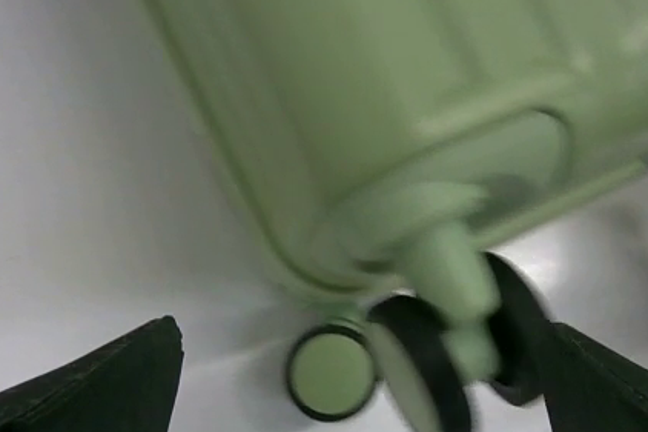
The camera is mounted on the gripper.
<question>Looking at the picture, is the small black caster wheel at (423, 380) down or up from the luggage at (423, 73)? Just say which.</question>
<answer>down</answer>
<question>does moving the small black caster wheel to the twin-wheeled caster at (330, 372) mean bringing it closer to the camera or farther from the camera?</question>
<answer>farther</answer>
<question>To reach the luggage, which is stationary, would the twin-wheeled caster move closer to the camera or farther from the camera?</question>
<answer>closer</answer>
<question>Along the image's horizontal axis, which side of the luggage do the jaws fall on?</question>
<answer>left</answer>
<question>On screen, is the luggage positioned down or up compared with the twin-wheeled caster?</question>
<answer>up</answer>
